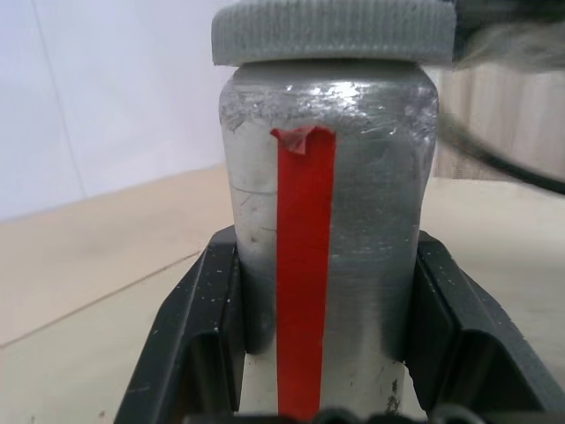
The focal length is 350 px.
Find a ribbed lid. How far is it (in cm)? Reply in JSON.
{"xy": [334, 30], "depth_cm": 5.5}
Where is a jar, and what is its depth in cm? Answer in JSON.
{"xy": [327, 246], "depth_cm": 6.2}
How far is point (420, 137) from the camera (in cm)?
6.1
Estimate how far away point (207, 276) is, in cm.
6.8
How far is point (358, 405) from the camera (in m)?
0.076
